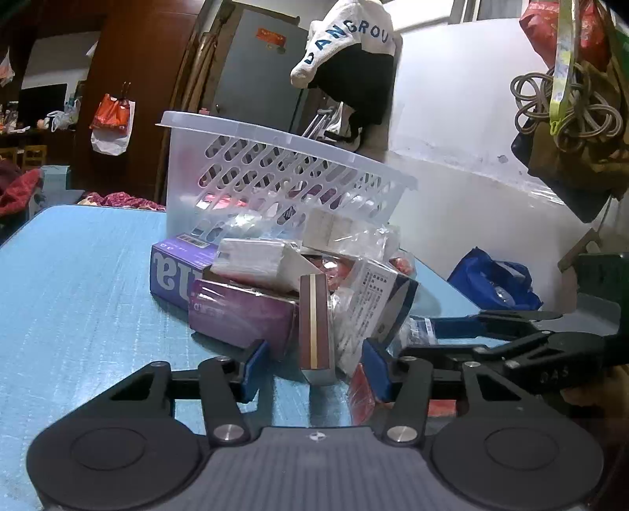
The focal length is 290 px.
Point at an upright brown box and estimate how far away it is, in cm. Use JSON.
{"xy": [314, 326], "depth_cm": 14.8}
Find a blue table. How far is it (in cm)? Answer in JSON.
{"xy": [79, 283], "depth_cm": 16.9}
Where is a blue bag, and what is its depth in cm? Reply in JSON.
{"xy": [495, 279], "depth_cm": 68.9}
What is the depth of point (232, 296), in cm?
16.2
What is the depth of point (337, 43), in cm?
88.2
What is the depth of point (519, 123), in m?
0.47
